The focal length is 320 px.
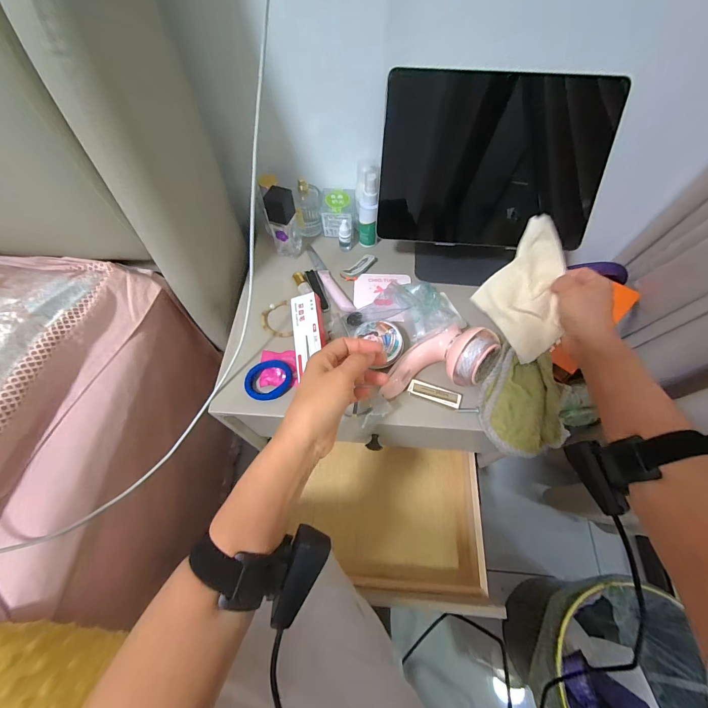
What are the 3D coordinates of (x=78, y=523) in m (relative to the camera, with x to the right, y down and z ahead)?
(-0.302, 0.186, 0.355)

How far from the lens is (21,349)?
1.163 feet

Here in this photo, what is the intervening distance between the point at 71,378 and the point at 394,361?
39.6 centimetres

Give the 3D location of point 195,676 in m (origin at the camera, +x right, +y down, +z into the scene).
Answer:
(-0.098, 0.199, 0.201)

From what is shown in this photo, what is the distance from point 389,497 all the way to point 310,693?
36.0 cm

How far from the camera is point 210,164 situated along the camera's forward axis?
16.82 inches

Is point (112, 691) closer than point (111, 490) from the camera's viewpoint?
Yes

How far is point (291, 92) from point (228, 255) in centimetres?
23.7

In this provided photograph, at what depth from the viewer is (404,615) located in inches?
25.50

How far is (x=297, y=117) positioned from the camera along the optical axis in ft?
1.510

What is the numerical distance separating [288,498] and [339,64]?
1.763ft

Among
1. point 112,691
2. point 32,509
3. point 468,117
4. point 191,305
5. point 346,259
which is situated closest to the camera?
point 112,691

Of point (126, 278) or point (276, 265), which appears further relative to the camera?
point (276, 265)

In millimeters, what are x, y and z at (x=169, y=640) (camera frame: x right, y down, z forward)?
(-113, 175, 198)

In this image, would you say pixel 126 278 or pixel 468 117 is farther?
pixel 468 117

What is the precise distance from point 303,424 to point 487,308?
1.012ft

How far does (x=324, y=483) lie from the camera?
634mm

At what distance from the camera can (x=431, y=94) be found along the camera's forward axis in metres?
2.174

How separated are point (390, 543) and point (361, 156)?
669 millimetres

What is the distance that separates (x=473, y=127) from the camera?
2235 millimetres

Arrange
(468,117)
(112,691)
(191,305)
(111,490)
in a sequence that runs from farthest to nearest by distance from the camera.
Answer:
(468,117) → (191,305) → (111,490) → (112,691)

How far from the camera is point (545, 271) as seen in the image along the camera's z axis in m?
0.396

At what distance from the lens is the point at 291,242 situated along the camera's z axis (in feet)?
1.682
